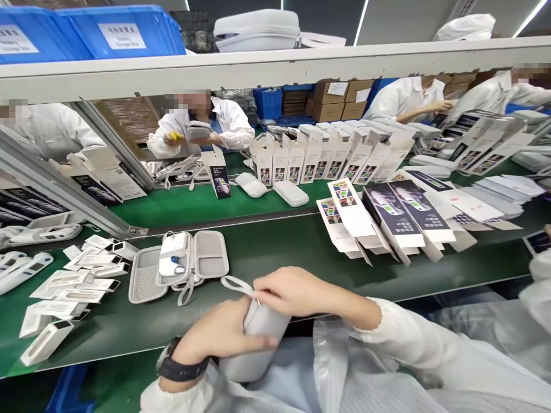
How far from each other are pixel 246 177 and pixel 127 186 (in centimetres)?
47.6

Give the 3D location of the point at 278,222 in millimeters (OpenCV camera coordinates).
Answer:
(10, 69, 589)

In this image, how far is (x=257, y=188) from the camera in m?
0.675

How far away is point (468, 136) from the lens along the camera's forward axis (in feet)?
2.663

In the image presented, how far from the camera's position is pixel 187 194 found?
772 mm

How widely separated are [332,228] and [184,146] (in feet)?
3.175

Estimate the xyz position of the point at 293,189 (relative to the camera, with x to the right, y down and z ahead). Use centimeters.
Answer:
(6.8, -8.7, 69.0)

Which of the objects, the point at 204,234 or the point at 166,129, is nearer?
the point at 204,234

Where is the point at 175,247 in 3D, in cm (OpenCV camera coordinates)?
(-25.9, 13.9, 44.6)

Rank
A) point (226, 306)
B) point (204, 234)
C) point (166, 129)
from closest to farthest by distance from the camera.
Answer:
point (226, 306), point (204, 234), point (166, 129)

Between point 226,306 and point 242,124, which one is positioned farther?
point 242,124

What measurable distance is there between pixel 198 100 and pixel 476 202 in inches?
42.48

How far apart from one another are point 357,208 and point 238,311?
372mm

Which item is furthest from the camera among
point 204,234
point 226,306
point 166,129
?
point 166,129

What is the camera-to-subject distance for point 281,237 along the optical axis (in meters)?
0.570

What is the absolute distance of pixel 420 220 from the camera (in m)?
0.414

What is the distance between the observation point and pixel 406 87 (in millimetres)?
980

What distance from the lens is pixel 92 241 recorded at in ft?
1.560

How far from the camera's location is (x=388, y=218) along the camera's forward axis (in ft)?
1.364

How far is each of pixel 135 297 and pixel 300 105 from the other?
11.865 ft

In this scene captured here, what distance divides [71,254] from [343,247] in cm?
73.2

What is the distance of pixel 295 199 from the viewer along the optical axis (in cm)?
65.2

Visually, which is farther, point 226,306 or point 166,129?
point 166,129
